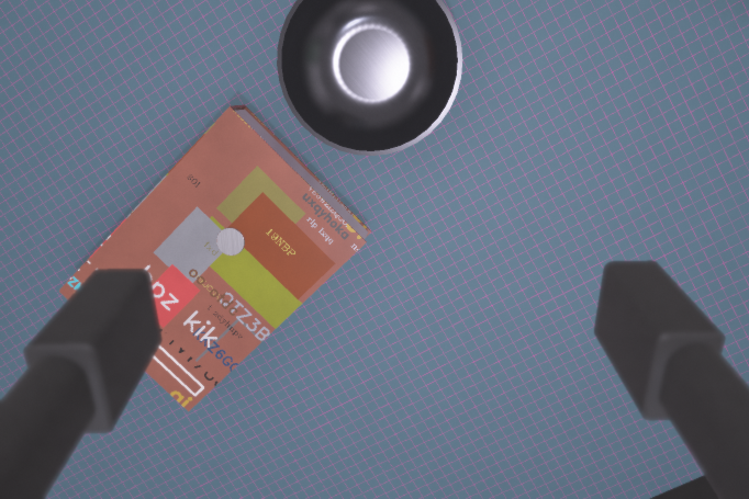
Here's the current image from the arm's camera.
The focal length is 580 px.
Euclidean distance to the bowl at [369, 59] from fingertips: 318 mm
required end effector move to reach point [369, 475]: 10 mm to the left, 325 mm down, 255 mm forward
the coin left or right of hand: Left
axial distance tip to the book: 270 mm
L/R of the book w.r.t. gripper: Left
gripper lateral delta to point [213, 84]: 117 mm to the left
